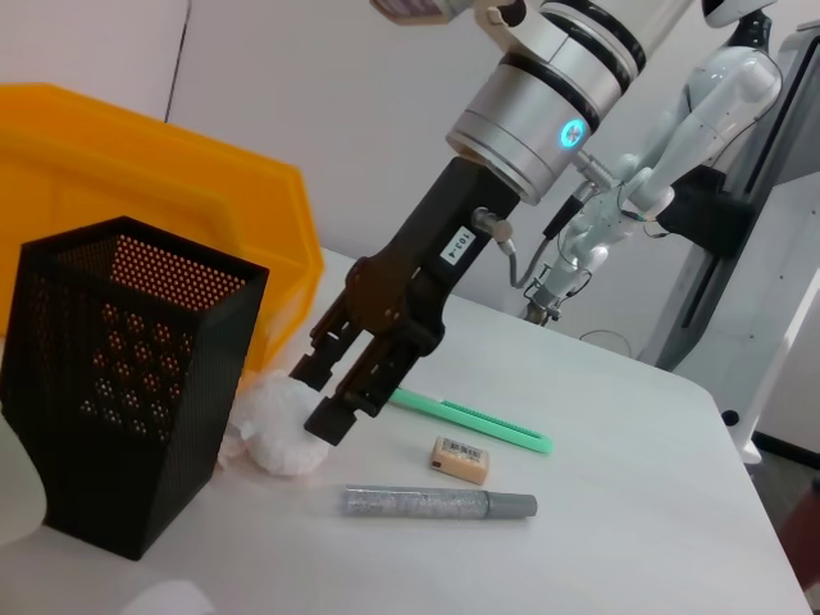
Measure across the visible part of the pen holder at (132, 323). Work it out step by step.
Physical size ≈ 13.1 cm
Edge pixels: (67, 533), (155, 228)
Apparent size = √((155 - 67)² + (533 - 228)²) = 317 px
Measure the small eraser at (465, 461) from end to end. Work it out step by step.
Physical size ≈ 3.2 cm
Edge pixels: (432, 451), (487, 469)
Apparent size = √((487 - 432)² + (469 - 451)²) = 58 px
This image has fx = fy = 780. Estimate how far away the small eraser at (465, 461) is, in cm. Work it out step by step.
Depth = focal length × physical size / apparent size = 780 × 3.2 / 58 = 43.0 cm
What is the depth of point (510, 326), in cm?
74.4
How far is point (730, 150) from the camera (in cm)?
192.0
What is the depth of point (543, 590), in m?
0.37
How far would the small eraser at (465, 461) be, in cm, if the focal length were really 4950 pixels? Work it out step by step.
Depth = focal length × physical size / apparent size = 4950 × 3.2 / 58 = 273.1 cm
